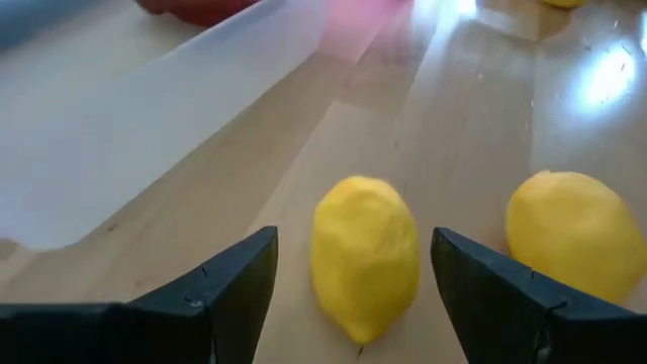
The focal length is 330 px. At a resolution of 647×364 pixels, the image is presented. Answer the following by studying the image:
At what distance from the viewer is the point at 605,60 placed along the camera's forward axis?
296mm

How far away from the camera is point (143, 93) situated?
0.742ft

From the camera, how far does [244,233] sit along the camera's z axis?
0.170 metres

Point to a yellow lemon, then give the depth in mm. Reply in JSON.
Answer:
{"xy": [364, 252], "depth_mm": 123}

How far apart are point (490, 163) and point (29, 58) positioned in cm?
33.5

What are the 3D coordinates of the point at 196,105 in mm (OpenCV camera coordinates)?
(-89, -55, 223)

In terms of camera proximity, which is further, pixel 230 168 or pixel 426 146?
pixel 426 146

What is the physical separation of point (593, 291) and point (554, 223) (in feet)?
0.099

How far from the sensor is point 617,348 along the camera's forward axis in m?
0.047

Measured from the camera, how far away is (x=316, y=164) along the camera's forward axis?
20.1 cm

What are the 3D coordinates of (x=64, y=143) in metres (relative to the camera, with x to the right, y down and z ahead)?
(-0.158, -0.026, 0.195)

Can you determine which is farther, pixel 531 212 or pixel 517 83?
pixel 517 83

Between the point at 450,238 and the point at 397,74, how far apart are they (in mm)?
193

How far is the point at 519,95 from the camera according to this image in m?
0.257

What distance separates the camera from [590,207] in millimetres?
140

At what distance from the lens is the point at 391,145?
21.5 cm

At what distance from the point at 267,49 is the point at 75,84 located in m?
0.140
